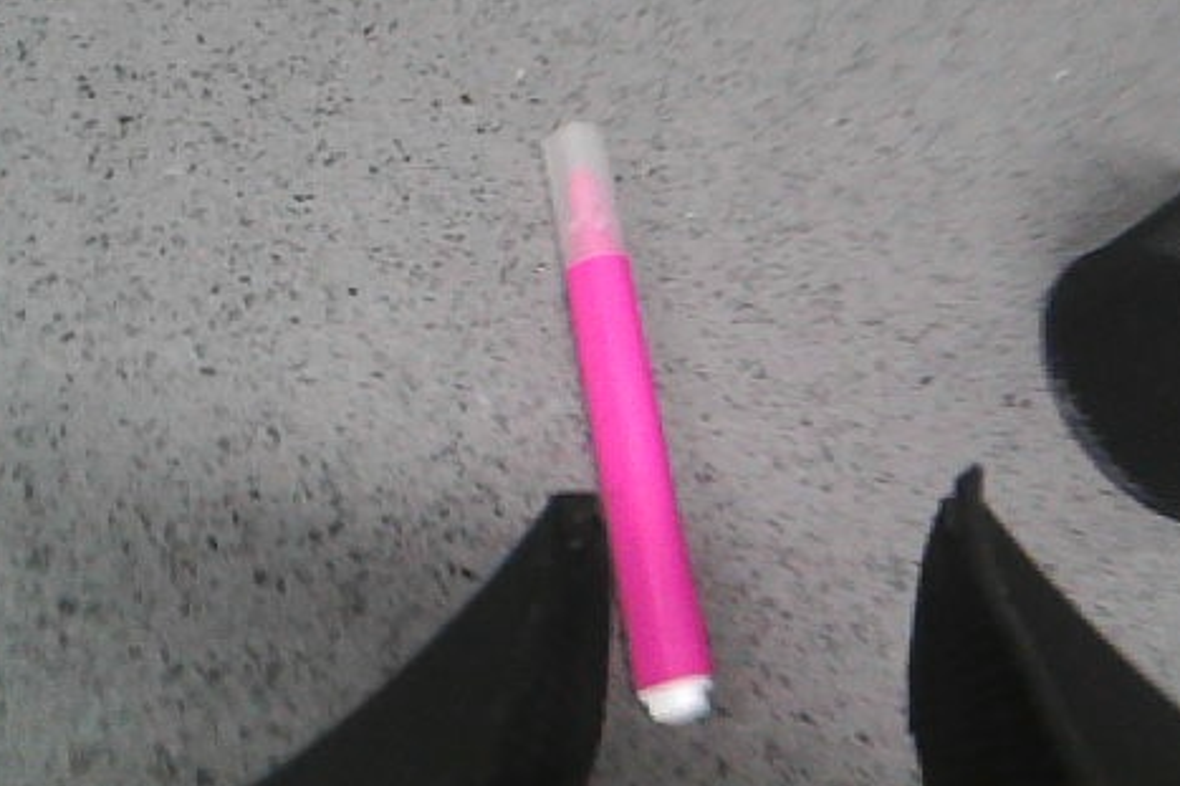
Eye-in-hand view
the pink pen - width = 0.6 in
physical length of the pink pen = 5.5 in
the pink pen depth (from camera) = 9.8 in
